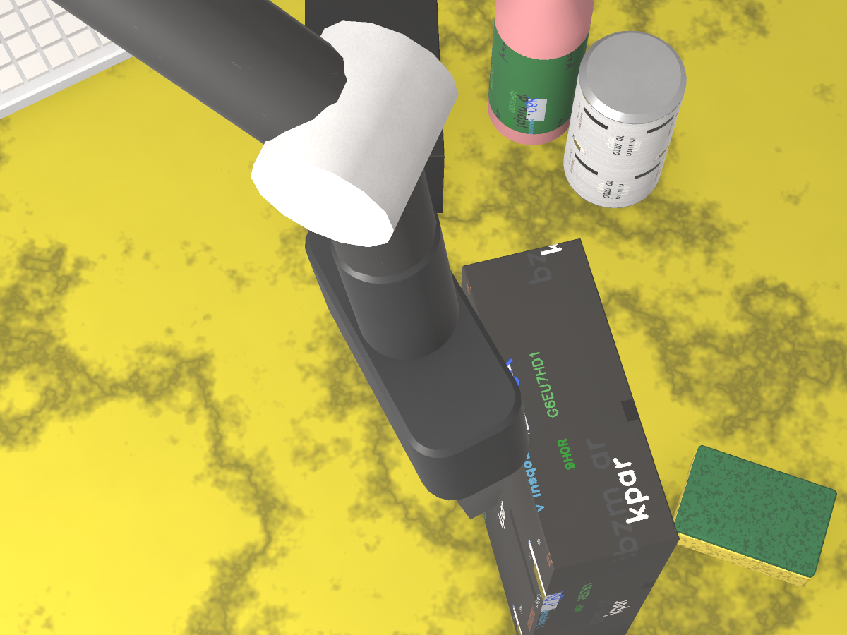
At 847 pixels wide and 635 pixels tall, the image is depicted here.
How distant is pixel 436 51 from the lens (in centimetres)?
105.3

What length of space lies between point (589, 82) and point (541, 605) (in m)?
0.33

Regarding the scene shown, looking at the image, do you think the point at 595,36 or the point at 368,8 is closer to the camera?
the point at 368,8

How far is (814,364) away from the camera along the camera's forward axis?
3.465 ft

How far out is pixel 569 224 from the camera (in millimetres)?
1095

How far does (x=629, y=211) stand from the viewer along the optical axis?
1.10 meters

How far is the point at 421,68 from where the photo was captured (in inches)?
21.80

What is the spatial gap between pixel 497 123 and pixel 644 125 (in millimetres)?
149

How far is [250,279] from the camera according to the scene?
3.535 ft

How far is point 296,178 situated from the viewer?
548 mm

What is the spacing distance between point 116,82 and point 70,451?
0.881 ft

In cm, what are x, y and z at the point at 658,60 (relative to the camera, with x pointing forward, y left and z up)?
(100.2, -14.4, 15.8)

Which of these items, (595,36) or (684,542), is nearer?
(684,542)

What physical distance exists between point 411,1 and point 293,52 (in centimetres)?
54.3

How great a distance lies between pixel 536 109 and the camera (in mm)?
1073

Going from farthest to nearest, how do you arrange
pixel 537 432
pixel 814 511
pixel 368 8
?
pixel 368 8 > pixel 814 511 > pixel 537 432

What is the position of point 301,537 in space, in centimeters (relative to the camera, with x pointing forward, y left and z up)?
(101.0, 7.6, -13.6)

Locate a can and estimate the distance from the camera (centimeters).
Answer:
[622,118], 98.9 centimeters
